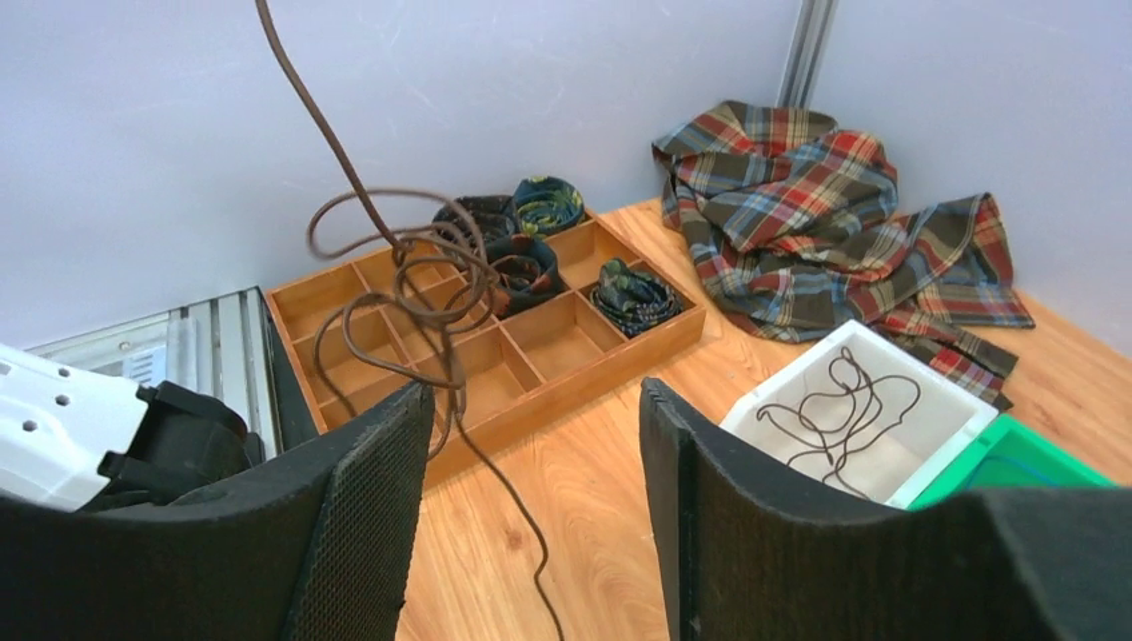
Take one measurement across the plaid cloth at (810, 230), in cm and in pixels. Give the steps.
True size ≈ 38.8 cm
Endpoints: (666, 187), (1012, 291)
Size in the image = sqrt((1012 - 666)^2 + (291 - 187)^2) = 361 px
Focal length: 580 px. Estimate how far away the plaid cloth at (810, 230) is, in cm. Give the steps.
Distance = focal length * true size / size in the image = 580 * 38.8 / 361 = 62.3 cm
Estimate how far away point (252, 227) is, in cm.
59.7
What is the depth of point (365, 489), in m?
0.094
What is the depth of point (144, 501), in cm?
30.6
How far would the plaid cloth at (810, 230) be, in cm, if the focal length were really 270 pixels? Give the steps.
Distance = focal length * true size / size in the image = 270 * 38.8 / 361 = 29.0 cm
